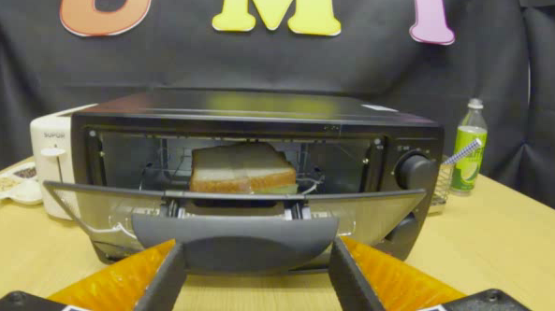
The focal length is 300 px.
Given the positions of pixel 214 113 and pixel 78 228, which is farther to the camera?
pixel 78 228

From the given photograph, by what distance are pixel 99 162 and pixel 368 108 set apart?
0.950 feet

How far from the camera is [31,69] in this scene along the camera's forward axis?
57.5 cm

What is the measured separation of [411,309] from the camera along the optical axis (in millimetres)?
85

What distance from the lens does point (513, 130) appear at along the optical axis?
79.6 centimetres

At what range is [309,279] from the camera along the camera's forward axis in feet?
0.973

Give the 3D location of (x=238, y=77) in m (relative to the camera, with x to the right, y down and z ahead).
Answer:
(-0.097, -0.224, 0.725)

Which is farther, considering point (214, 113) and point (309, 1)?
point (309, 1)

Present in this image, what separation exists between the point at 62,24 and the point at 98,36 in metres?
0.134

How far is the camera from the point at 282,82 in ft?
2.438

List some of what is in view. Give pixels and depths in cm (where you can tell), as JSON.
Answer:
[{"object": "knob", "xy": [415, 169], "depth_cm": 24.0}, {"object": "clear bottle", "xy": [469, 148]}, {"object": "door handle", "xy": [240, 244]}, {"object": "small white dish", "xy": [15, 185], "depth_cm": 35.9}, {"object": "bread", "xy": [241, 169]}, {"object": "white appliance", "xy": [52, 148], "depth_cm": 29.3}]

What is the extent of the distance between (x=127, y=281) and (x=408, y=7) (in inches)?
37.37

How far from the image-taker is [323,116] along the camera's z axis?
9.81 inches

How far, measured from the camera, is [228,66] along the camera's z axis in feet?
2.349

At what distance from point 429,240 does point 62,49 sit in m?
0.927

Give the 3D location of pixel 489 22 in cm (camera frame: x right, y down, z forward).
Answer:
(73.5, -48.5, 72.3)

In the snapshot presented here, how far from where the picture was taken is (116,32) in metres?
0.629

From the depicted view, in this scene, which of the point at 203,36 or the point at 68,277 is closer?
the point at 68,277
